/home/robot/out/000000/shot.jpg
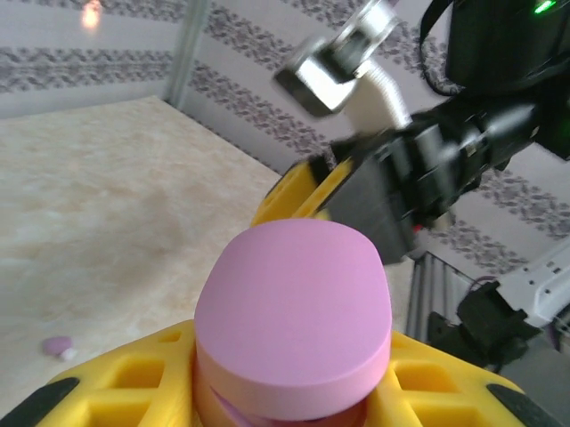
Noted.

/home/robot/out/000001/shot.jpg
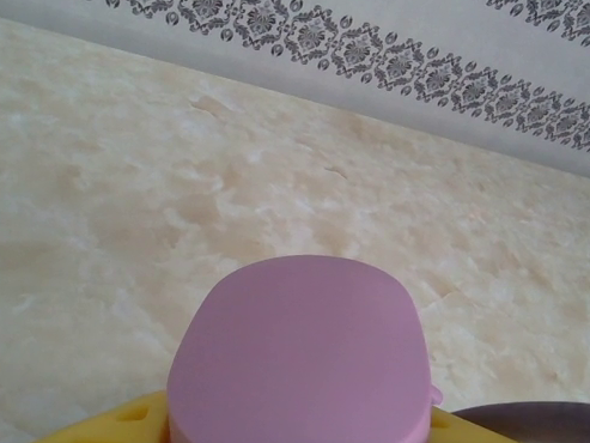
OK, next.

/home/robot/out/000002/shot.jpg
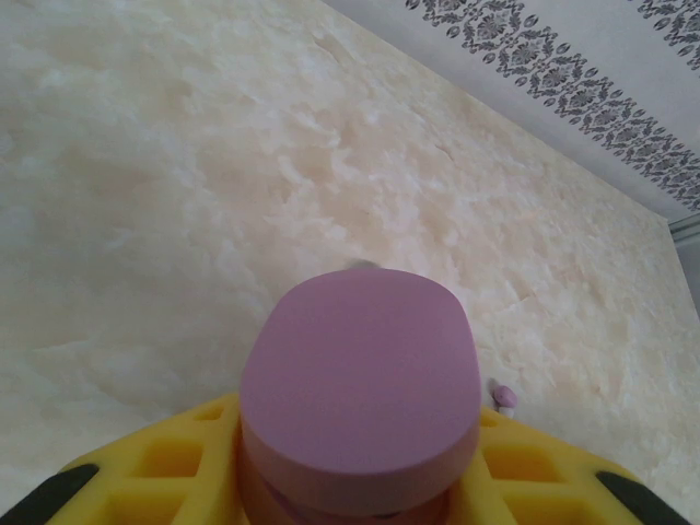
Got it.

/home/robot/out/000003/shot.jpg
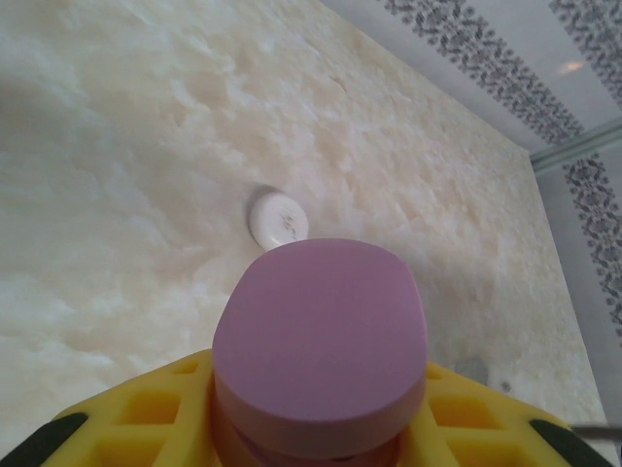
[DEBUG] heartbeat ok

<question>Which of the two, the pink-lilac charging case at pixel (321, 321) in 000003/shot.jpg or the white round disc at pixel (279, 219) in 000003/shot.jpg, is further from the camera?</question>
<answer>white round disc</answer>
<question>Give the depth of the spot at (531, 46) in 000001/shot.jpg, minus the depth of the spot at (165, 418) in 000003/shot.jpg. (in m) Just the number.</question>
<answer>0.52</answer>
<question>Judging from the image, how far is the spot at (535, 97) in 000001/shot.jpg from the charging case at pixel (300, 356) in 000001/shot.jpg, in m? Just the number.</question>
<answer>0.70</answer>
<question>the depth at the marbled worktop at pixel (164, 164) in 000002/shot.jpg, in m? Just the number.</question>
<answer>0.27</answer>
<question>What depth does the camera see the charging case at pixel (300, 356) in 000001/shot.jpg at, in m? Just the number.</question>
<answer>0.07</answer>
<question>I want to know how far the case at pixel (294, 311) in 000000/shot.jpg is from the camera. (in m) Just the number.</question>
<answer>0.07</answer>
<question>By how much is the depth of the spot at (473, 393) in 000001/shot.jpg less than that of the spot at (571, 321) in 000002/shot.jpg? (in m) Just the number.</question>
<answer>0.06</answer>
